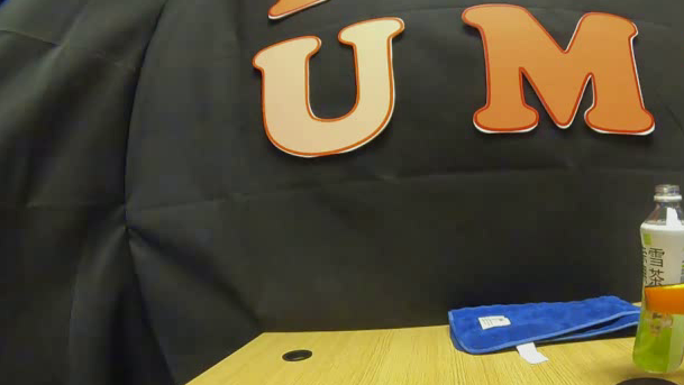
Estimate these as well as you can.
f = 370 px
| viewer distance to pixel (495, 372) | 40.7cm |
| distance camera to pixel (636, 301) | 49.4cm |
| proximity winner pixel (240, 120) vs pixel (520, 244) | pixel (520, 244) |
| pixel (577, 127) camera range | 55.0cm |
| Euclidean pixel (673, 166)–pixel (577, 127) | 21.3cm |
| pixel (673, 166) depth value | 46.2cm |
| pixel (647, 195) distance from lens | 48.9cm |
